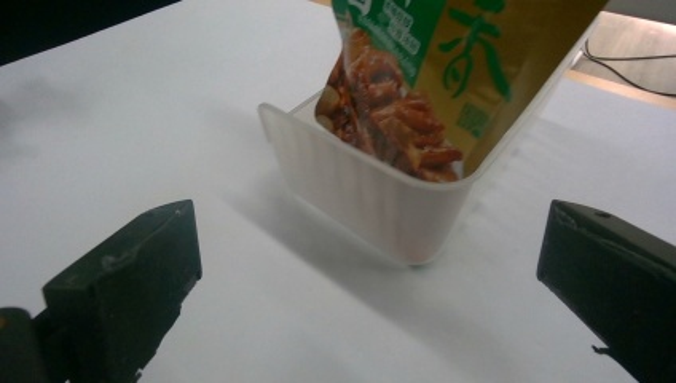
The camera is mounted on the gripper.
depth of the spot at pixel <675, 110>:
322 mm.
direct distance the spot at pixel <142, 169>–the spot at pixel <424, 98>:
246 mm.
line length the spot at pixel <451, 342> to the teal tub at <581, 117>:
Not in this picture.
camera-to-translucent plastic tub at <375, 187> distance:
176 mm.
